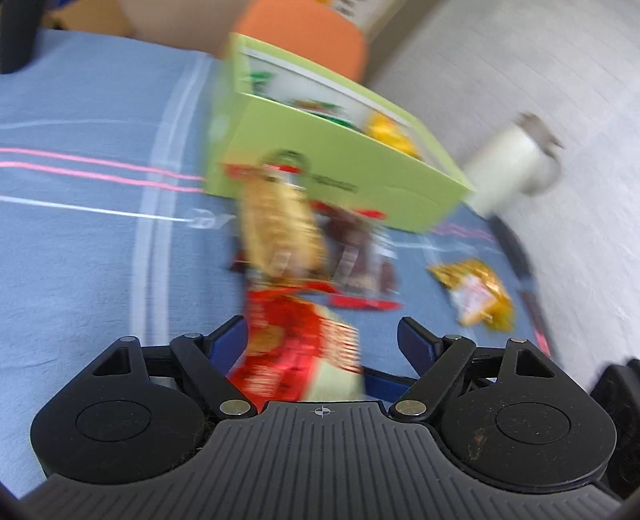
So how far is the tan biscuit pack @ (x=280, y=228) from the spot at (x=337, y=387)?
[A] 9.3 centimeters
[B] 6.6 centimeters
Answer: A
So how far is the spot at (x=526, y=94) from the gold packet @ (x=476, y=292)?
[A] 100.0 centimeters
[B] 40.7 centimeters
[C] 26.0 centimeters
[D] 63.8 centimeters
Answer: D
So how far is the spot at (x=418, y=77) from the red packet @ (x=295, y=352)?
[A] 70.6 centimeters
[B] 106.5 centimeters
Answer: B
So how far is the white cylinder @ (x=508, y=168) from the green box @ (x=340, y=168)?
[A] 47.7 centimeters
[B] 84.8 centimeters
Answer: A
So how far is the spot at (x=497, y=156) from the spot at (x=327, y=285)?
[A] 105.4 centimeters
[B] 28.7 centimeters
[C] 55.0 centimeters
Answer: C
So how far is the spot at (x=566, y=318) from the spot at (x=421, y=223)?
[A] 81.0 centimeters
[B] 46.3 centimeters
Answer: B
